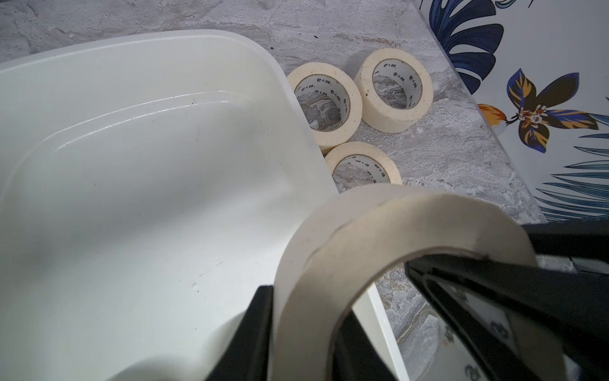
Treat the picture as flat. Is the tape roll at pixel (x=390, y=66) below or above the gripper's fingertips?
above
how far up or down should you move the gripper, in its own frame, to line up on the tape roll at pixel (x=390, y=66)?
up: 8.4 cm
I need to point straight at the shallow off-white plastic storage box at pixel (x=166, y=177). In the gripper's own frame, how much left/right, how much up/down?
left: 16.5 cm and down: 3.0 cm
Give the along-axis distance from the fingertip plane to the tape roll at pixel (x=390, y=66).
31.0 cm
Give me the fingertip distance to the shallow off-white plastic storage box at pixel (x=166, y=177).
24.1 cm
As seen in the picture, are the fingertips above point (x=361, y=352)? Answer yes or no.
yes
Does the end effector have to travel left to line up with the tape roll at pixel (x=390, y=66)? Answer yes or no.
no
